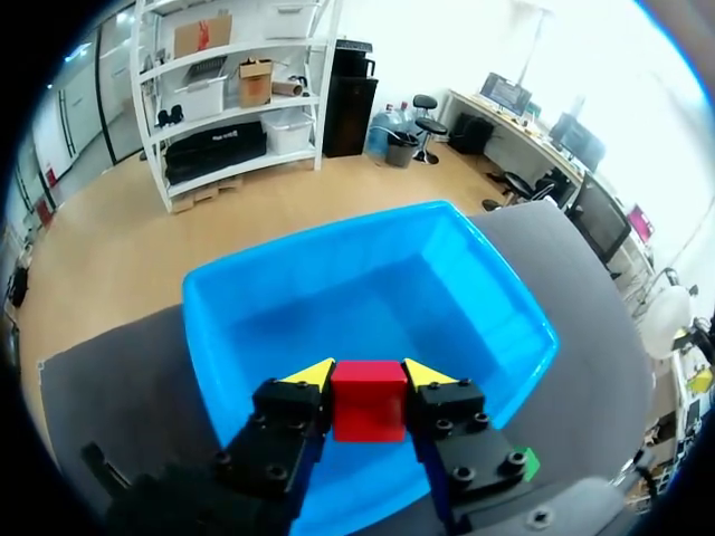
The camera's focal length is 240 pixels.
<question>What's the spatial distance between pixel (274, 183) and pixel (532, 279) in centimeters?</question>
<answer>153.1</answer>
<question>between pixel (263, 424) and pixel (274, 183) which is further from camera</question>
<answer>pixel (274, 183)</answer>
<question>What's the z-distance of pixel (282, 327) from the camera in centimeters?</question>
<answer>17.4</answer>
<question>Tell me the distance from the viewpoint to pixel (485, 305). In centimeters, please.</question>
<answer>19.4</answer>
